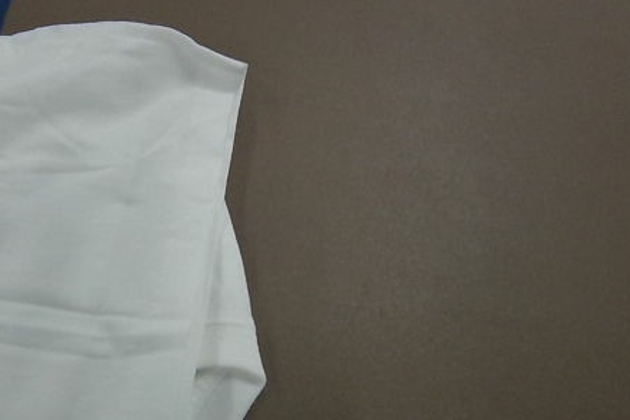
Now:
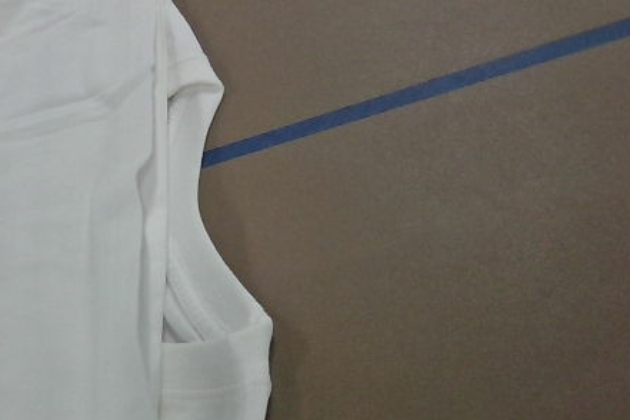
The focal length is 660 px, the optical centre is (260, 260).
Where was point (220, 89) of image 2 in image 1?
[260, 381]
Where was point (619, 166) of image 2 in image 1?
out of view
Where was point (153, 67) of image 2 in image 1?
[184, 306]
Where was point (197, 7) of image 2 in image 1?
[257, 235]
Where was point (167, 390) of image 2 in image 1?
out of view
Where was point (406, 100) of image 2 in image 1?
out of view
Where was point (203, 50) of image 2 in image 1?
[251, 307]
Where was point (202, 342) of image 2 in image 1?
out of view
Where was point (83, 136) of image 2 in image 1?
[70, 376]
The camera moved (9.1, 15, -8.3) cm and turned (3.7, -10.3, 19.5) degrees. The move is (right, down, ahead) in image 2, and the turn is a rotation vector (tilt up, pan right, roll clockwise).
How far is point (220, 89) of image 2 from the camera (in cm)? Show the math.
Same point in image 1: (260, 381)
Lens distortion: small
Without the rotation = (260, 381) rotated by (-3.7, 10.3, -19.5) degrees = (428, 400)
Shift in y = 400 - 89 = 311 px
Pixels from centre = 400 - 260 = 140 px
Depth = (focal length * move down - pixels from centre * move ahead) / shift = (660 * 15 - 140 * (-8.3)) / 311 = (9900 - (-1162)) / 311 = 11062 / 311 = 35.6 cm
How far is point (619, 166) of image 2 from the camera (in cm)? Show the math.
Same point in image 1: out of view, so can't triangulate
Estimated depth ≈ 27.0 cm
